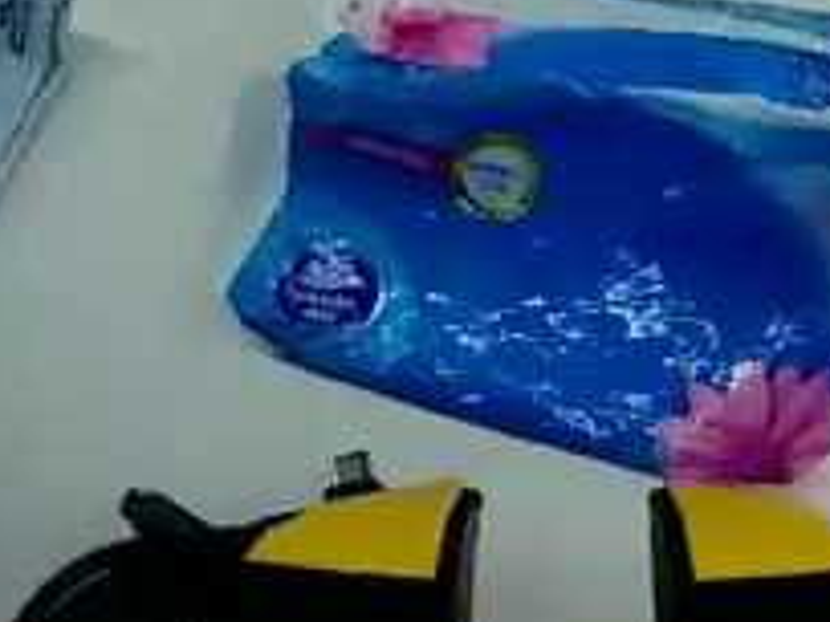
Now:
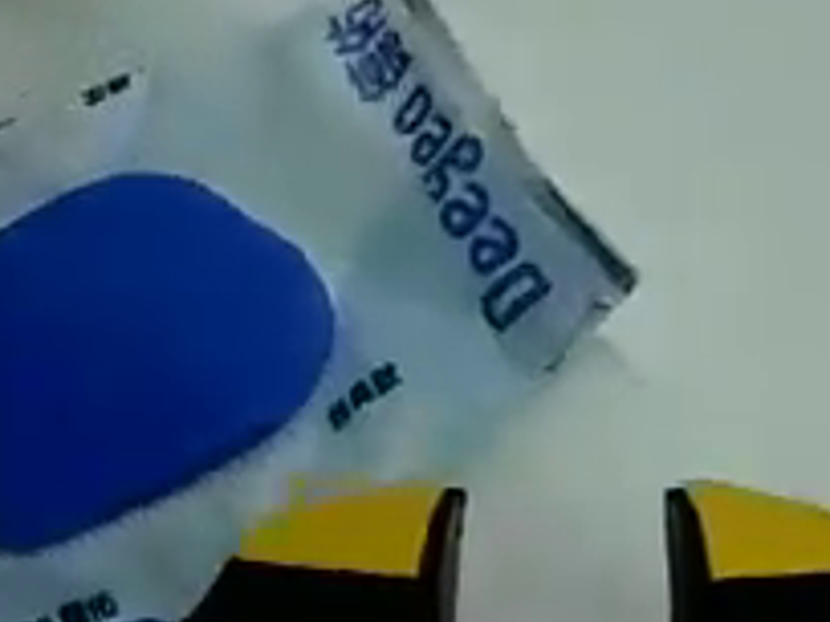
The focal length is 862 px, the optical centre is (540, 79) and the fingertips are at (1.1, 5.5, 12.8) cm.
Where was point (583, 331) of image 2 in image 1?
[61, 24]
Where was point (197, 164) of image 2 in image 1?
out of view
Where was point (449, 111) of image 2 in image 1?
out of view
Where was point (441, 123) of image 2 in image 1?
out of view
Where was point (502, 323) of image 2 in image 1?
[21, 48]
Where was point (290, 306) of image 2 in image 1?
out of view
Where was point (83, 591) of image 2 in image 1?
out of view
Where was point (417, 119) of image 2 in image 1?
out of view
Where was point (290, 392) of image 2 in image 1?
out of view
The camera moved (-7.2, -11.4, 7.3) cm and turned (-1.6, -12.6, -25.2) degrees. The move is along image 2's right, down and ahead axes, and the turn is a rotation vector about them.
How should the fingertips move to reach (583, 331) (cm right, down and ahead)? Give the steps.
Same point in image 1: (61, 24)
Lens distortion: too large to triangulate
Depth by eye ≈ 16.2 cm
Right of the camera ≈ 0.8 cm
Down from the camera ≈ 4.9 cm
From the fingertips = (right, down, depth) - fingertips = (0.8, 4.9, 16.2) - (1.1, 5.5, 12.8) = (-0.3, -0.6, 3.4) cm
Between the fingers? no
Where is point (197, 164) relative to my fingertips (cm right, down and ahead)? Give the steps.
Same point in image 1: out of view, so can't triangulate
Depth by eye ≈ 19.0 cm
Right of the camera ≈ -8.0 cm
Down from the camera ≈ 2.0 cm
From the fingertips = (right, down, depth) - fingertips = (-8.0, 2.0, 19.0) - (1.1, 5.5, 12.8) = (-9.1, -3.5, 6.2) cm
Between the fingers? no
